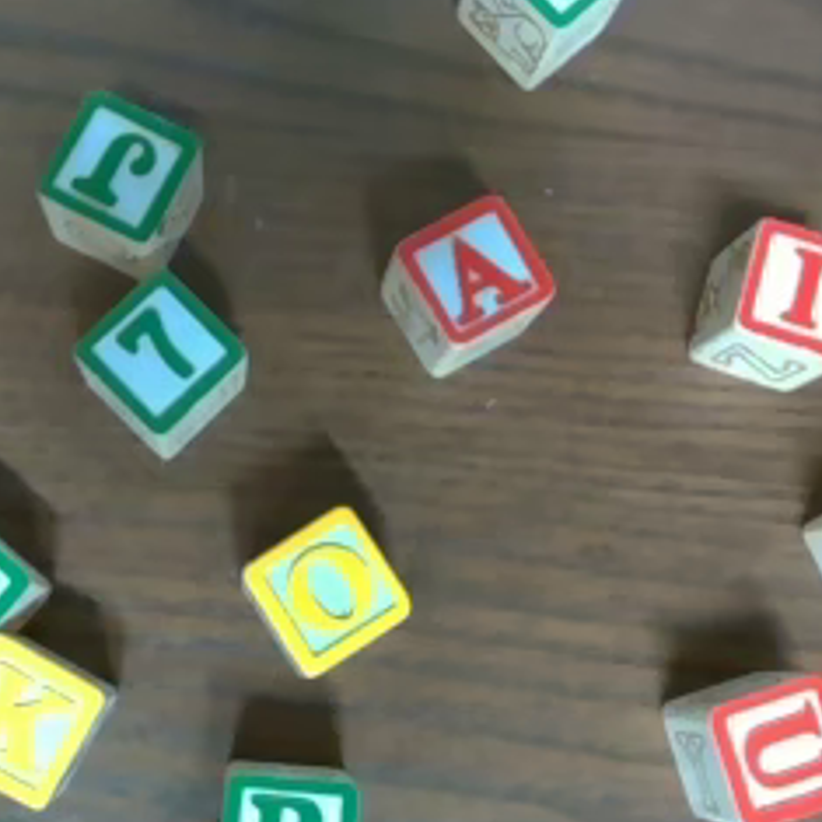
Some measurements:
Input: With zero at the image's left edge, would a horizontal ruler reading at the yellow cube at <323, 585> exceed one at the red-framed cube at <470, 288>?
Output: no
Input: Shifting my gaze from the yellow cube at <323, 585> to the red-framed cube at <470, 288> in this shot, do my eyes move right or left?
Output: right
